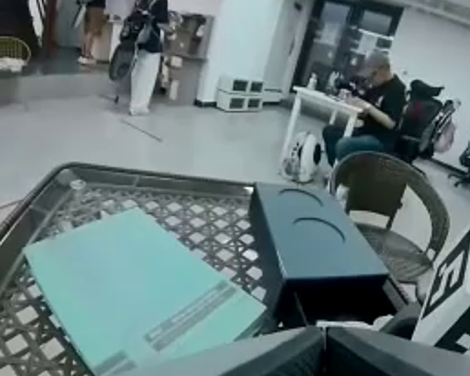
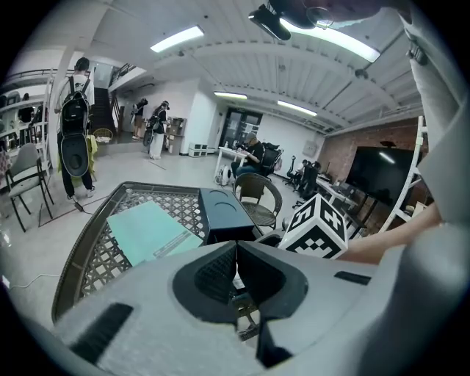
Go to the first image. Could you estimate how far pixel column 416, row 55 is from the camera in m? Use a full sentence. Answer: Along the camera's viewing axis, pixel column 416, row 55 is 3.69m out.
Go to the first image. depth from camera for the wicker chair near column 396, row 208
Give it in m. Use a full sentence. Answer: From the lens, the wicker chair near column 396, row 208 is about 1.07m away.
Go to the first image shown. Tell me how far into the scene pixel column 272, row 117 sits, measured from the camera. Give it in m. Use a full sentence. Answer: Pixel column 272, row 117 sits 4.47m from the camera.
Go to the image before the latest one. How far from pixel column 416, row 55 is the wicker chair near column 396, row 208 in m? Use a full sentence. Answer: The wicker chair near column 396, row 208 and pixel column 416, row 55 are 4.20m apart.
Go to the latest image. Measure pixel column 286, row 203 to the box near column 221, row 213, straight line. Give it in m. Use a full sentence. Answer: The vector from pixel column 286, row 203 to the box near column 221, row 213 has a length of 2.47m.
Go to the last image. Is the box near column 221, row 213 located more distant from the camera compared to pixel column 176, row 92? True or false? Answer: False
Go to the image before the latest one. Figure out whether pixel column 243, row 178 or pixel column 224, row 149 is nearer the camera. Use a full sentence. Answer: Of the two, pixel column 224, row 149 and pixel column 243, row 178, the one nearest the camera is pixel column 243, row 178.
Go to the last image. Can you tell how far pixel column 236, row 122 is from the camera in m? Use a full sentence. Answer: In camera coordinates, pixel column 236, row 122 has a depth of 4.68m.
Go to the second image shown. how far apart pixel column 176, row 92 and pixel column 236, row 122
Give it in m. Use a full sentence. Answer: distance from pixel column 176, row 92 to pixel column 236, row 122 is roughly 2.81m
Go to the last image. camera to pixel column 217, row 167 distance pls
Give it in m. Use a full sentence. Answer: The distance between the lens and pixel column 217, row 167 is 2.35m.
